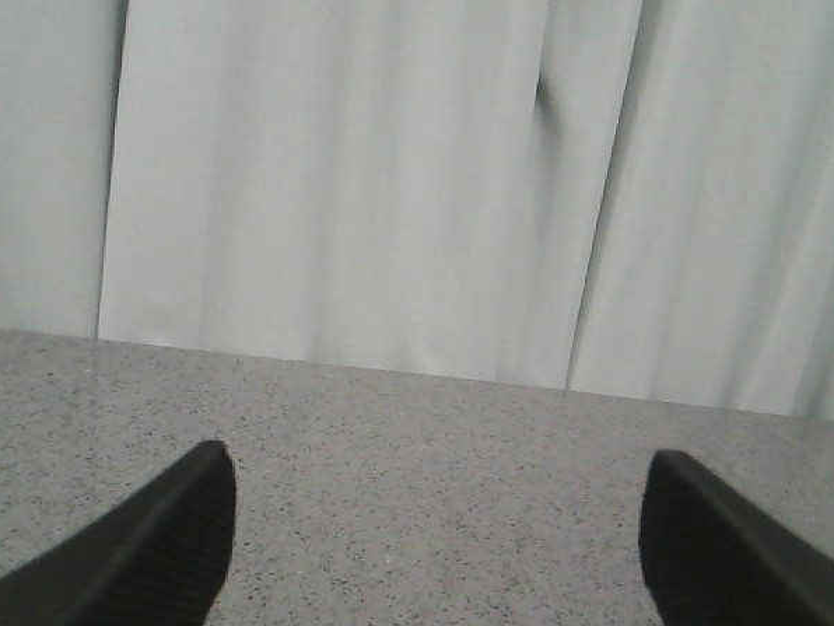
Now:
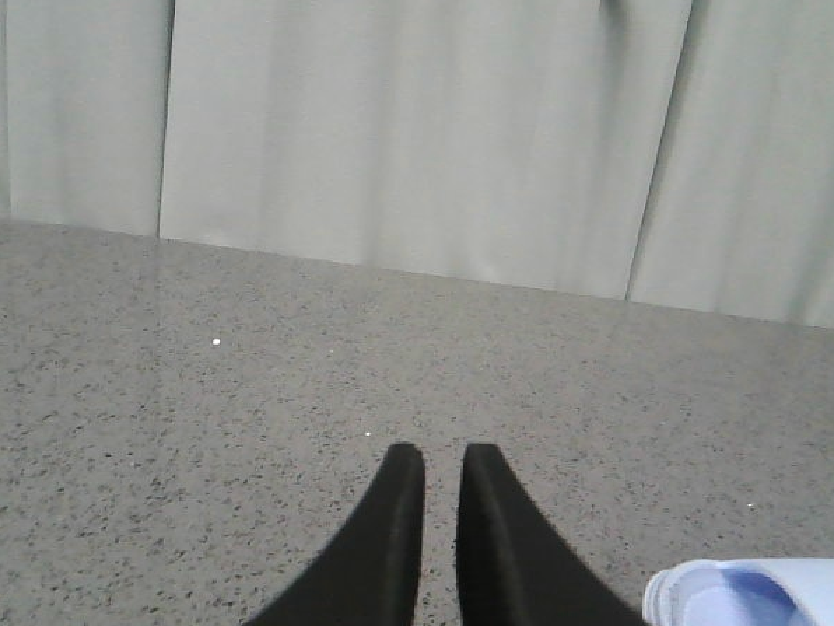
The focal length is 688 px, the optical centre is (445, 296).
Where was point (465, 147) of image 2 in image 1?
[407, 246]
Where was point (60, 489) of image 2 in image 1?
out of view
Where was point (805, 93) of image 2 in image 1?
[727, 194]
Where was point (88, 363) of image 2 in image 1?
[15, 498]
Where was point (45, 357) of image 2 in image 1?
out of view
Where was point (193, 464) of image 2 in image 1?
hidden
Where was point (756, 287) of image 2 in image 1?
[689, 373]
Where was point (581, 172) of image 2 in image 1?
[520, 269]
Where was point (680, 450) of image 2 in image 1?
[609, 567]
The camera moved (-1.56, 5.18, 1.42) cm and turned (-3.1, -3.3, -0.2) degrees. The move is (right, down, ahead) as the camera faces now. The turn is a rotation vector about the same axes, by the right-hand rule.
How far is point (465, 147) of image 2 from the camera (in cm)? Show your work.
In image 1: (407, 246)
Lens distortion: small
Without the rotation = (407, 246) rotated by (3.1, 3.3, 0.2) degrees = (447, 208)
Parallax in y = 208 - 147 = 61 px
Pixels from centre = 208 - 296 = -88 px
Depth = (focal length * move down - pixels from centre * move ahead) / parallax = (688 * 5.18 - (-88) * 1.42) / 61 = (3563.84 - (-124.96)) / 61 = 3688.8 / 61 = 60.5 cm
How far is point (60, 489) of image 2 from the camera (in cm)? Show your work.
In image 1: out of view, so can't triangulate
Depth by eye ≈ 29.3 cm
